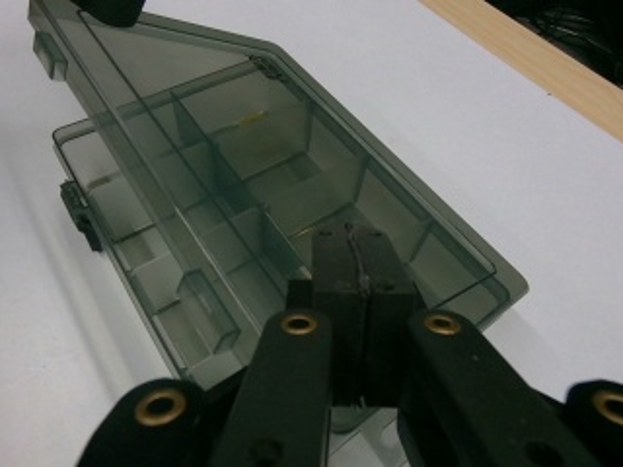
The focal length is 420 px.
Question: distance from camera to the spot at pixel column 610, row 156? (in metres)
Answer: I'd say 0.294 m.

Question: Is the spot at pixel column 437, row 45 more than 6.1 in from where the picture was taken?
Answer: Yep

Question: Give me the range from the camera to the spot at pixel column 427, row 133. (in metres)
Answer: It's 0.294 m away.

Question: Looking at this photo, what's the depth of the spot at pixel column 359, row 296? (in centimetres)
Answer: I'd estimate 8.0 cm.

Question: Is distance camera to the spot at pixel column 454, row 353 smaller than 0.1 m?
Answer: Yep

